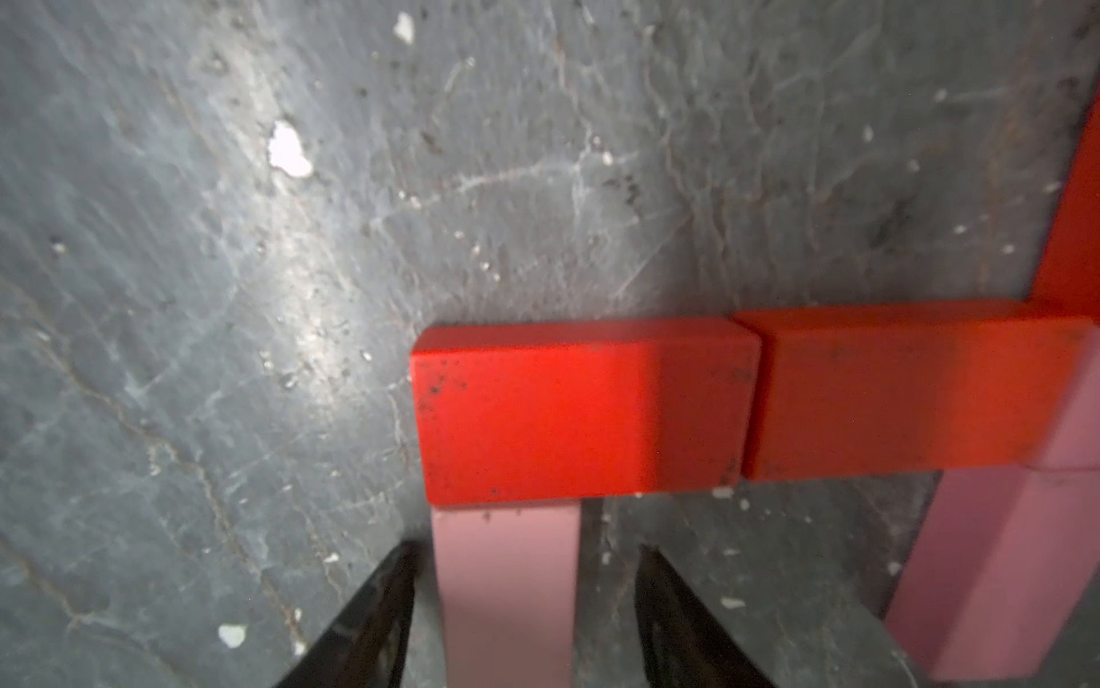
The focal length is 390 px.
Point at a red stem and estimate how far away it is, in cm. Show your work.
Pixel: (582, 411)
Endpoints: (416, 417), (751, 405)
Apparent span = √((751 - 416)² + (417 - 405)²) = 335 px
Actual span ≈ 6.0 cm
Distance from the camera = focal length × actual span / apparent span = 390 × 6.0 / 335 = 7.0 cm
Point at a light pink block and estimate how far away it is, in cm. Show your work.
Pixel: (505, 594)
Endpoints: (440, 602), (576, 593)
Apparent span = √((576 - 440)² + (602 - 593)²) = 136 px
Actual span ≈ 2.9 cm
Distance from the camera = focal length × actual span / apparent span = 390 × 2.9 / 136 = 8.3 cm
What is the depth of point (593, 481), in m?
0.074
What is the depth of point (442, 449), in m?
0.070
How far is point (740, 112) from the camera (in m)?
0.069
